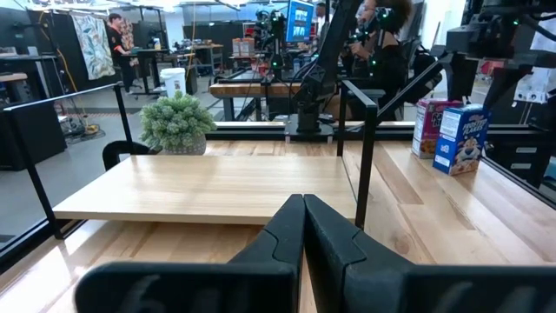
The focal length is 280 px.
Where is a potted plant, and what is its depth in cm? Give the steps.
Position in the image: (176, 121)
Edges: (142, 122), (213, 122)
Span in the image = 213 - 142 = 71 px
Physical span ≈ 14.2 cm
Depth = focal length * physical span / span in the image = 280 * 14.2 / 71 = 56.0 cm
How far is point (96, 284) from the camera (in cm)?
3.5
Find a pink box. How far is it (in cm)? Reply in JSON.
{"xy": [431, 107], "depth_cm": 56.4}
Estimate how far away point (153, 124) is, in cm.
56.1
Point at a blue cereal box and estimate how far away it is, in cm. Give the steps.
Position in the image: (464, 126)
Edges: (454, 174), (468, 105)
Span in the image = sqrt((468 - 454)^2 + (174 - 105)^2) = 70 px
Physical span ≈ 13.0 cm
Depth = focal length * physical span / span in the image = 280 * 13.0 / 70 = 52.0 cm
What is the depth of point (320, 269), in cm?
7.9
